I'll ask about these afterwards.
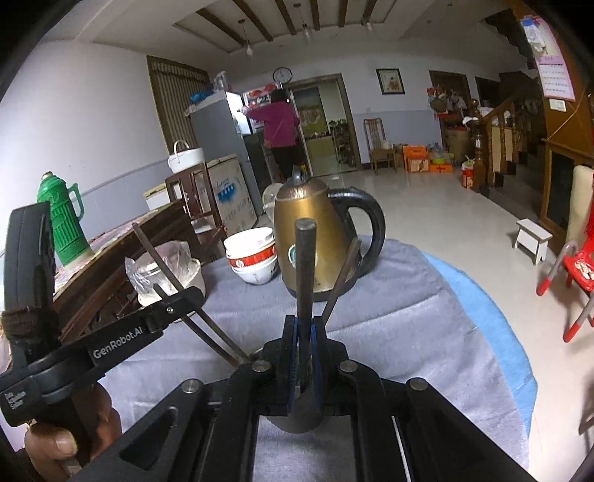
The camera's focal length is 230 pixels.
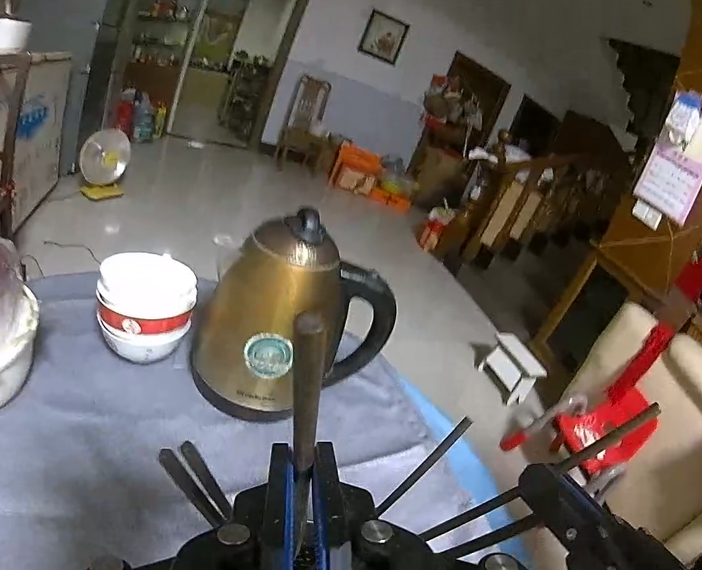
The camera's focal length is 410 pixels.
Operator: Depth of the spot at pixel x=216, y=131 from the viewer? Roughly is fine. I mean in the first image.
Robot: 2321 millimetres
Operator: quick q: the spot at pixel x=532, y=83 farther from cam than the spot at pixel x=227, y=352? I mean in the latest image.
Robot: yes
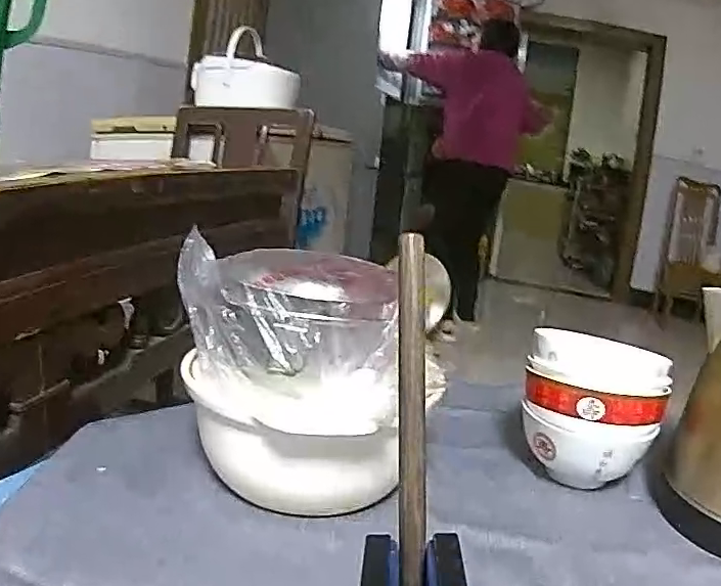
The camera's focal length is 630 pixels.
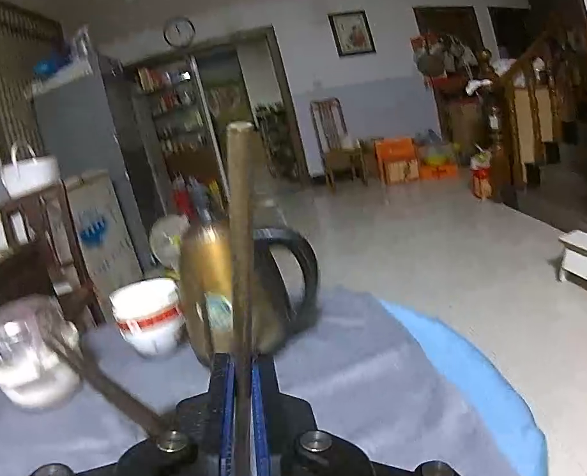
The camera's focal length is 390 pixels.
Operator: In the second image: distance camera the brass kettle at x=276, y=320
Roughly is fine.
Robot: 384 millimetres
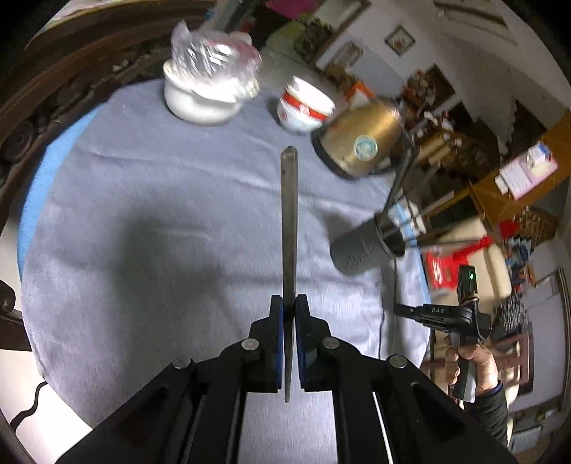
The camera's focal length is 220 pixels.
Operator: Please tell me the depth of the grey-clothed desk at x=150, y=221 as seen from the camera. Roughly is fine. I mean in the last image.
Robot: 222 millimetres
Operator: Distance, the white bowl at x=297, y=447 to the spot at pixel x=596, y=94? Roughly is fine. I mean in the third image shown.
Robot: 4688 millimetres
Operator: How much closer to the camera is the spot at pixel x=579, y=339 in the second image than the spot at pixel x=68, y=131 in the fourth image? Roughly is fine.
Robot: 416 millimetres
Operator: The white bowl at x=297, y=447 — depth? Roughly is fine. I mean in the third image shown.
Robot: 358 millimetres
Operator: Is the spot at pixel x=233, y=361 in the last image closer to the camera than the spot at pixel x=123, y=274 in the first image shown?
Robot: yes
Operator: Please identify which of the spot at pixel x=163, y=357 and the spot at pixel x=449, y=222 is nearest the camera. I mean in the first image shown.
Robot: the spot at pixel x=163, y=357
